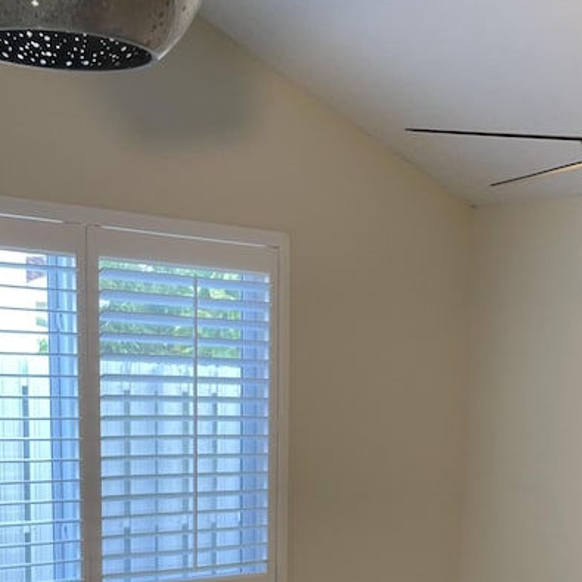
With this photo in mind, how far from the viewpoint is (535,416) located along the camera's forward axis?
495 centimetres

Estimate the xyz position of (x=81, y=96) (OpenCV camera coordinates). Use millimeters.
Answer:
(-787, -733, 4094)

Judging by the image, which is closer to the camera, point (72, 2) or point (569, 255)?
point (72, 2)

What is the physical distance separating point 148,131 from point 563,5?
167 cm

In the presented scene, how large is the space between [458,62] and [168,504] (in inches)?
80.9

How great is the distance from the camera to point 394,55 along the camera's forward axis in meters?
4.18

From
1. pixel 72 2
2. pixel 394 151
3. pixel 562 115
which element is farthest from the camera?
pixel 394 151

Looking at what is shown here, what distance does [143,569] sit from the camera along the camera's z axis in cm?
415

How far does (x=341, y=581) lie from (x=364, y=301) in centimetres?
126

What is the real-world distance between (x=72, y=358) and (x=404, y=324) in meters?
1.67

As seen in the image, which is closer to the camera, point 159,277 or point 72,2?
point 72,2

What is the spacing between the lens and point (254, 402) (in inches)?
176

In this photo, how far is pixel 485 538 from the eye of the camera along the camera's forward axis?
16.7 feet

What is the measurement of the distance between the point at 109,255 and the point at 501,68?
1.65 m

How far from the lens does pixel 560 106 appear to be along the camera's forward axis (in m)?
4.11

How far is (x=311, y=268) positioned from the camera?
15.4 ft

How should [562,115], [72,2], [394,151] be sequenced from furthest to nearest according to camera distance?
[394,151]
[562,115]
[72,2]

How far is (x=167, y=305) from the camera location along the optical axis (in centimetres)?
424

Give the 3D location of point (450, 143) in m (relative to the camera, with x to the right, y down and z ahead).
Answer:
(0.71, -0.66, 4.73)

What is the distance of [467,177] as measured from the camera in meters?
4.98

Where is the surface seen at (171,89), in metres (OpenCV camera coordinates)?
(-0.48, -0.81, 4.32)

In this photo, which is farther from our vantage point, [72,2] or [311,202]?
[311,202]

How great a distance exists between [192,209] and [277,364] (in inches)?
29.5
